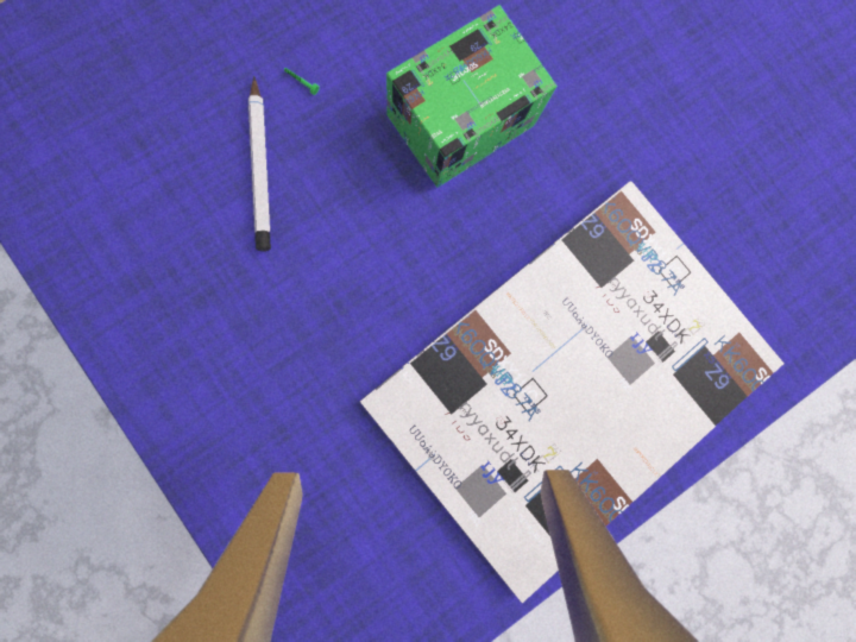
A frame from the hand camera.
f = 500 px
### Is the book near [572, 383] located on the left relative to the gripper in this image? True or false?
false

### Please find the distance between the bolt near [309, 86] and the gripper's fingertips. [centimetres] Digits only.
33.1

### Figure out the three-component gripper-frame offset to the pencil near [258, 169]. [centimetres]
left by 11.1, up by 0.4, forward by 27.5

